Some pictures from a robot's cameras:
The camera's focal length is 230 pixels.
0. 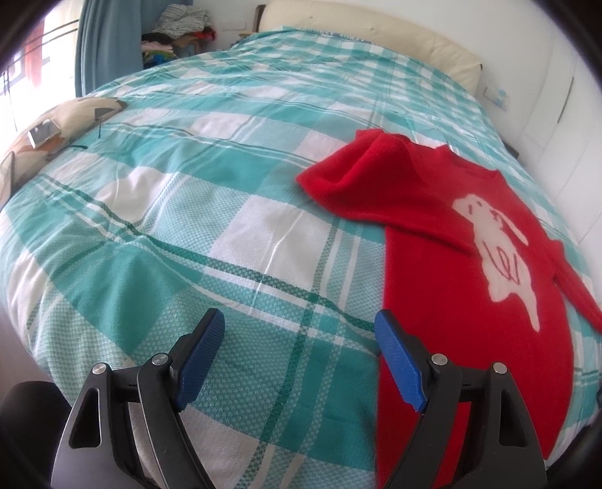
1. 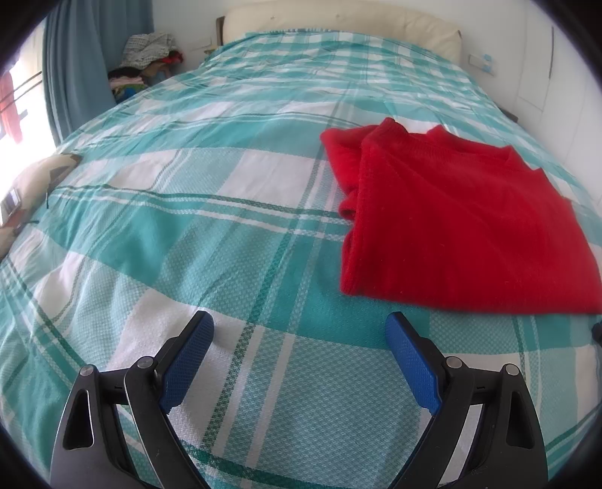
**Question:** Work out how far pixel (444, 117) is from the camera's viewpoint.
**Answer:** about 0.305 m

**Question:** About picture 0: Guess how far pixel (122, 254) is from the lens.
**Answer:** about 0.136 m

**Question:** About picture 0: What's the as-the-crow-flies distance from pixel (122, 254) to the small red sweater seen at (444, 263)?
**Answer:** about 0.262 m

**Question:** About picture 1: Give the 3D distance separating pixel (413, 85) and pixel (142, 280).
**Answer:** about 0.853 m

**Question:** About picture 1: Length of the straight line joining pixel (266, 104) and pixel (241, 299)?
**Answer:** about 0.318 m

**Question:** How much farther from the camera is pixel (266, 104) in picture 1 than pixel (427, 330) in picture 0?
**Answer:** 0.178 m

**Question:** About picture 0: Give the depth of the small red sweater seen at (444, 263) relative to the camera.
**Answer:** about 0.177 m

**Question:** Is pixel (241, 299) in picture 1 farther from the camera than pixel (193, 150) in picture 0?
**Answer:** no

